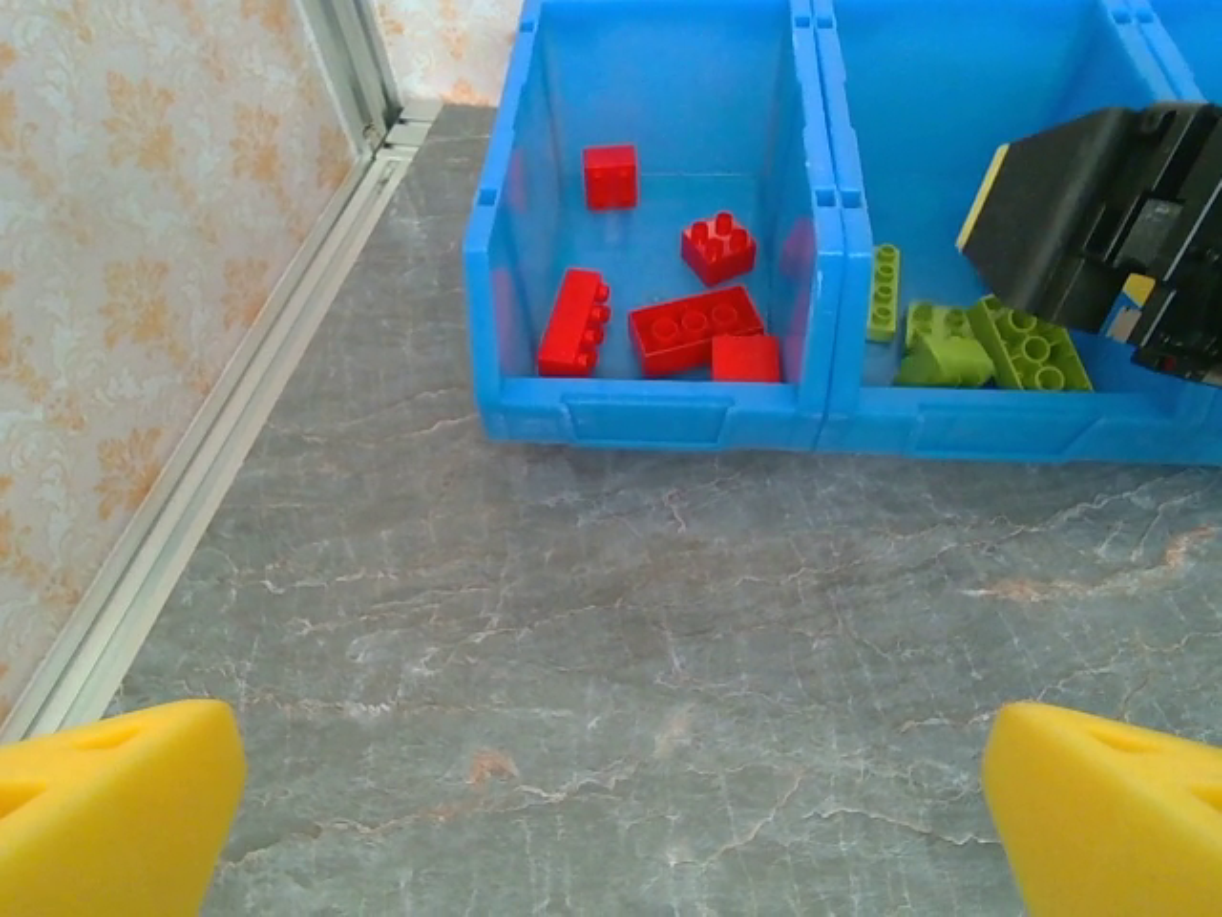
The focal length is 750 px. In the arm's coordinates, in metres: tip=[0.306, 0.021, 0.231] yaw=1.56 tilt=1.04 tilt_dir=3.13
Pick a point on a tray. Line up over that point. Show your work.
Tray: at (650, 409)
Where the gripper would land: (623, 881)
Offset right in the picture ≈ 0.015 m
Offset up in the picture ≈ 0.178 m
Picture right, in the arm's axes = (cos(yaw), sin(yaw)) = (cos(1.56), sin(1.56)) = (0.011, 1.000)
Picture up, in the arm's axes = (-sin(yaw), cos(yaw)) = (-1.000, 0.011)
Move = offset right × picture right + offset up × picture up = 0.015 × (0.011, 1.000) + 0.178 × (-1.000, 0.011) = (-0.178, 0.017) m
Goal = tip + move = (0.306, 0.021) + (-0.178, 0.017) = (0.128, 0.038) m
Distance to move = √((-0.178)² + 0.017²) = 0.179 m
Lined up before the move (within 0.02 m)? 0.179 ≥ 0.02, so no
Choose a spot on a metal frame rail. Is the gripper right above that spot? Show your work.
Metal frame rail: at (251, 402)
Where the gripper would land: (623, 881)
Offset right in the picture ≈ -0.203 m
Offset up in the picture ≈ 0.234 m
Picture right, in the arm's axes = (cos(yaw), sin(yaw)) = (cos(1.56), sin(1.56)) = (0.011, 1.000)
Picture up, in the arm's axes = (-sin(yaw), cos(yaw)) = (-1.000, 0.011)
Move = offset right × picture right + offset up × picture up = -0.203 × (0.011, 1.000) + 0.234 × (-1.000, 0.011) = (-0.236, -0.200) m
Goal = tip + move = (0.306, 0.021) + (-0.236, -0.200) = (0.070, -0.179) m
Distance to move = √((-0.236)² + (-0.200)²) = 0.309 m
Lined up (within 0.02 m)? 0.309 ≥ 0.02, so no
